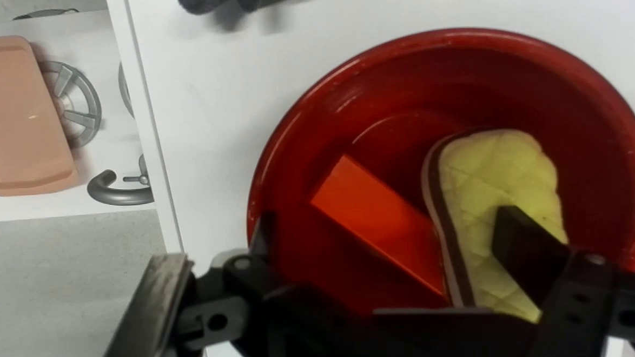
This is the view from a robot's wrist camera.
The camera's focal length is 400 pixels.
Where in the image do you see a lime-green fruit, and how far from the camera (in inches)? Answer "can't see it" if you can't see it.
can't see it
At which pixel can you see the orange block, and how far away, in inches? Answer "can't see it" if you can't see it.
(x=377, y=220), 7.2in
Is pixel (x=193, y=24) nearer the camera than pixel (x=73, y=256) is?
yes
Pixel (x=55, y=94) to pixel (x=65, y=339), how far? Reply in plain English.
The Euclidean distance from pixel (x=55, y=94) to pixel (x=65, y=339) measures 42.2in.
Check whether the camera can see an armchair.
no
